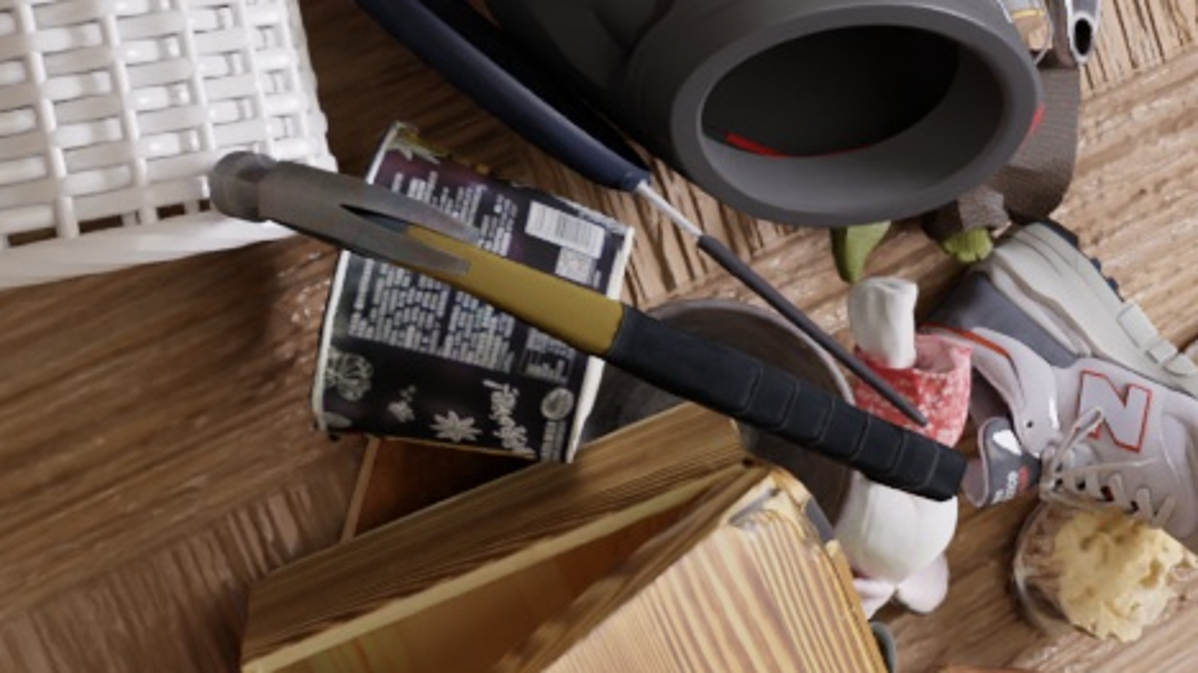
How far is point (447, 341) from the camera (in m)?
0.928
